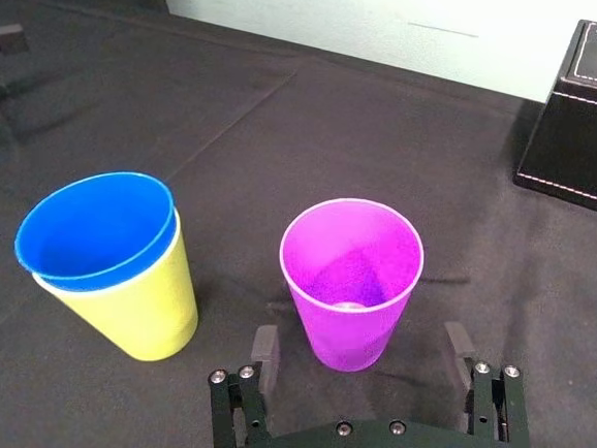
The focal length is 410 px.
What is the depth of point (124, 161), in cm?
35.4
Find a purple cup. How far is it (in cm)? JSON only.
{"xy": [352, 256], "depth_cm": 22.6}
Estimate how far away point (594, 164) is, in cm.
29.5
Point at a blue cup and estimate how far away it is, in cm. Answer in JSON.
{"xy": [97, 231], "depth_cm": 20.8}
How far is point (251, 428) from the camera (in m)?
0.134
